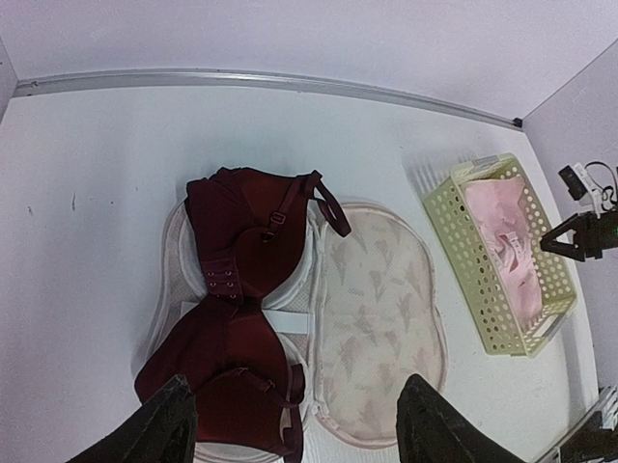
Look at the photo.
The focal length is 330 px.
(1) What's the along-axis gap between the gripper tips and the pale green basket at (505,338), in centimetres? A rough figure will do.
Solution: Roughly 22 cm
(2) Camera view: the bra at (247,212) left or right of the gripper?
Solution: Left
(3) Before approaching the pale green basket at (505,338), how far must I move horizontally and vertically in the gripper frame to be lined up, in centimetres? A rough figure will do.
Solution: Right by 29 cm, down by 22 cm
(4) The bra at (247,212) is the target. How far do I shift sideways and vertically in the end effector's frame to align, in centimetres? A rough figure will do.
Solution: Left by 6 cm, down by 5 cm
